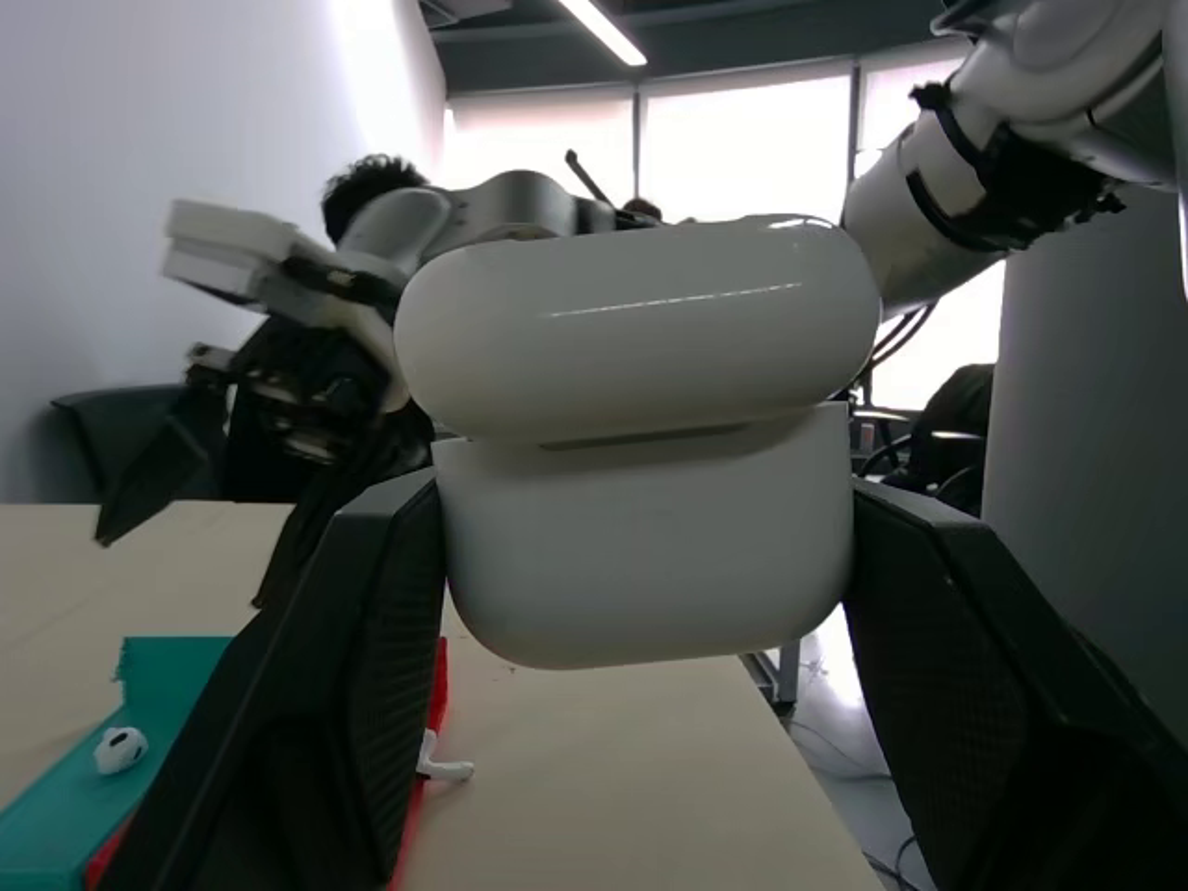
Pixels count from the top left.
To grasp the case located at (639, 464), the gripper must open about 1 in.
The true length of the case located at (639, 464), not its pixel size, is 2 in.
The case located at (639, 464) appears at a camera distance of 3 in.
